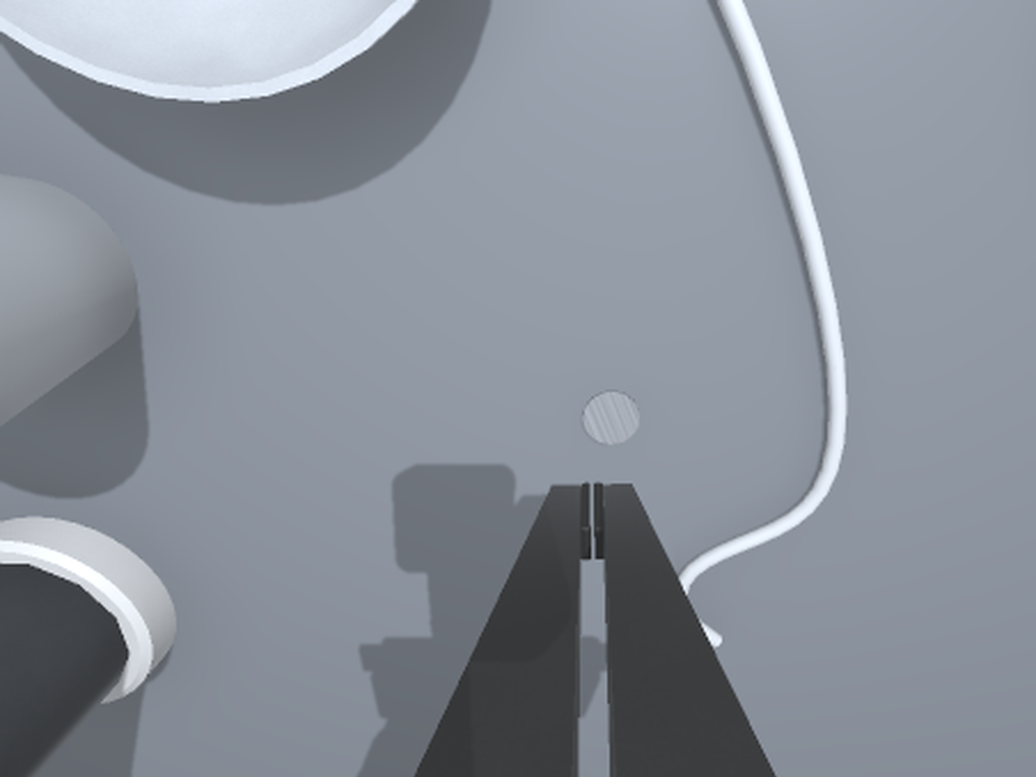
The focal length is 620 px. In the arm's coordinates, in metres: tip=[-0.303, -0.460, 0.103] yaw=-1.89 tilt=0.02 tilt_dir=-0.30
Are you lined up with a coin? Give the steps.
Coin: pixel (610, 418)
Where the gripper would land: (591, 400)
Offset right in the image ~ 0.008 m
Offset up in the image ~ -0.007 m
Image right, in the arm's axes = (cos(yaw), sin(yaw)) = (cos(-1.89), sin(-1.89)) = (-0.314, -0.949)
Image up, in the arm's axes = (-sin(yaw), cos(yaw)) = (0.949, -0.314)
Move = offset right * image right + offset up * image up = 0.008 * (-0.314, -0.949) + (-0.007) * (0.949, -0.314) = (-0.009, -0.005) m
Target = tip + move = (-0.303, -0.460) + (-0.009, -0.005) = (-0.312, -0.465) m
Length of the move = sqrt((-0.009)**2 + (-0.005)**2) = 0.010 m
Lined up (within 0.02 m)? 0.010 < 0.02, so yes
